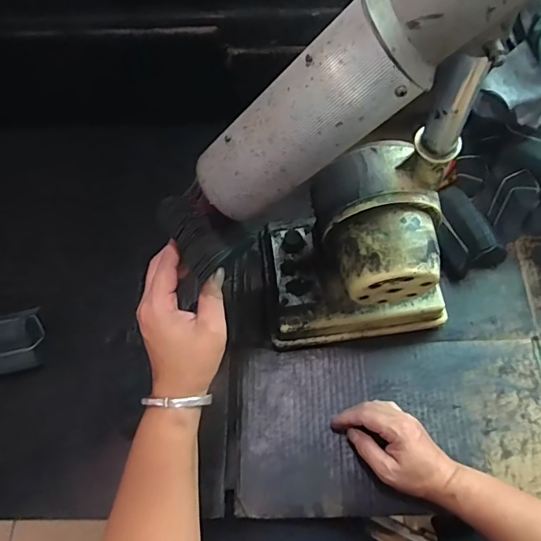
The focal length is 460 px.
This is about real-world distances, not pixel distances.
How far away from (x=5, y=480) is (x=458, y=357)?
55.1 centimetres

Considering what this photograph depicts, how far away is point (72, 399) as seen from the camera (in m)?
0.571

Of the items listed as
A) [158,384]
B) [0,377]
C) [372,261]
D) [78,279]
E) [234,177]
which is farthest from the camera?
[78,279]

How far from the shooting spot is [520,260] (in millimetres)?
610

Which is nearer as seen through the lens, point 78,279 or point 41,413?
point 41,413

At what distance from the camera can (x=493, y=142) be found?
0.658 m

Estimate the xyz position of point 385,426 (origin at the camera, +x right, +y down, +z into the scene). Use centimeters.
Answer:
(12.3, 16.6, 47.8)

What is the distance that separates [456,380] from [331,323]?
171 millimetres

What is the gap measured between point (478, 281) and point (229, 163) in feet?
1.398

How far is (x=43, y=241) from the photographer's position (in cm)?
66.8

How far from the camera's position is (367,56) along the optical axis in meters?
0.246

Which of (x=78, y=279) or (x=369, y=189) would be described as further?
(x=78, y=279)

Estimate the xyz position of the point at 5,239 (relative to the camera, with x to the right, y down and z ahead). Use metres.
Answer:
(-0.376, -0.044, 0.672)

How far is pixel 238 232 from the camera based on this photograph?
0.388 m

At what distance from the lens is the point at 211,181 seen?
335 mm

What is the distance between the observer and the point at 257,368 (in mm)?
578

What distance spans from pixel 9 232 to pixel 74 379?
0.816ft

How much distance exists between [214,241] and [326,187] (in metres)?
0.160

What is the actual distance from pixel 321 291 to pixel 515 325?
25.9cm

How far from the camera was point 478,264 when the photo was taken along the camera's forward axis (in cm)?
61.1

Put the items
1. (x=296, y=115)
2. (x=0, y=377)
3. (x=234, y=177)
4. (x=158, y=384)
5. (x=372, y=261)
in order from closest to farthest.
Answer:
(x=296, y=115)
(x=234, y=177)
(x=158, y=384)
(x=372, y=261)
(x=0, y=377)

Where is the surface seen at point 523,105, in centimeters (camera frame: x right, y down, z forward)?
(28.6, -18.5, 50.6)

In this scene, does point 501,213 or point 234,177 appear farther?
point 501,213
